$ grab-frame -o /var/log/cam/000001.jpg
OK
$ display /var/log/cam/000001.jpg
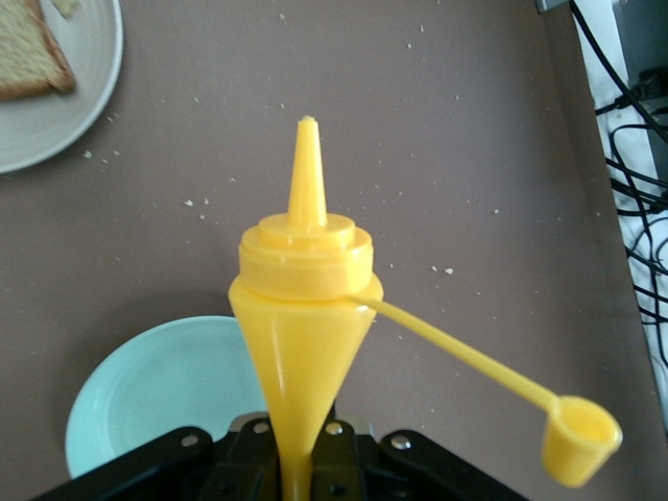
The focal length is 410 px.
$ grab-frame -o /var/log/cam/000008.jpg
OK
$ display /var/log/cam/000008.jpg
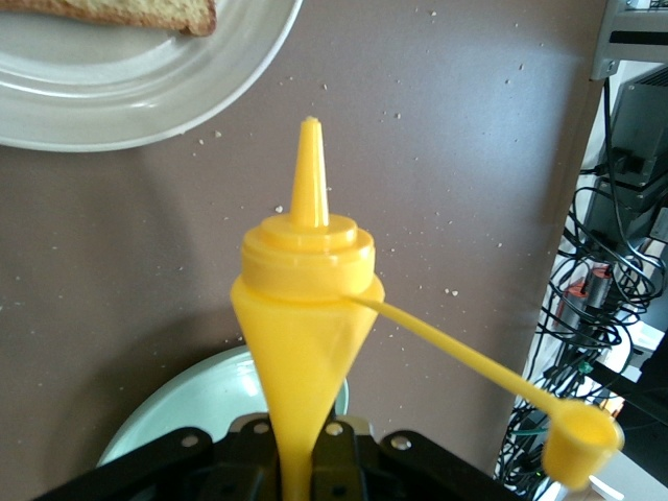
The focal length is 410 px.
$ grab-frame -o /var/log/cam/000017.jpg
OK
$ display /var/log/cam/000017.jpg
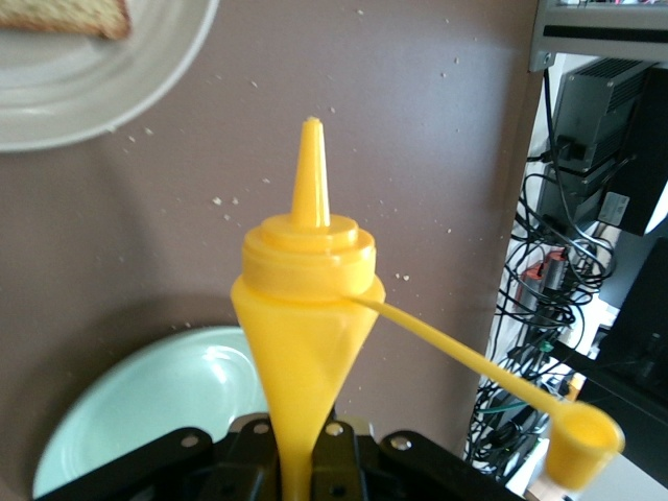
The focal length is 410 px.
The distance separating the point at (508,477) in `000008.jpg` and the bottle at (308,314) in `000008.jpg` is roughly 103 centimetres.
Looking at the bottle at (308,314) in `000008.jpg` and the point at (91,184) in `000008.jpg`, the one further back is the point at (91,184) in `000008.jpg`.
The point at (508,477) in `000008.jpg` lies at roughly 91 centimetres from the camera.
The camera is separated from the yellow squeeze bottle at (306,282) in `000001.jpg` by 10 centimetres.
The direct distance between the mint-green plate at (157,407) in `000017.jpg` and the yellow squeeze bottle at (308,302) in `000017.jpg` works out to 26 centimetres.
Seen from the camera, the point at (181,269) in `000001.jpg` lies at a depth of 33 centimetres.
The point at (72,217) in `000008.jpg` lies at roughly 19 centimetres from the camera.
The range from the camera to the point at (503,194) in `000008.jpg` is 41 centimetres.
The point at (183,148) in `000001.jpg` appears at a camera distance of 31 centimetres.
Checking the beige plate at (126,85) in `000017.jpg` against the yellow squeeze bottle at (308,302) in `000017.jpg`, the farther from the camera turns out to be the beige plate.
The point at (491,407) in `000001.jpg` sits 45 centimetres from the camera.
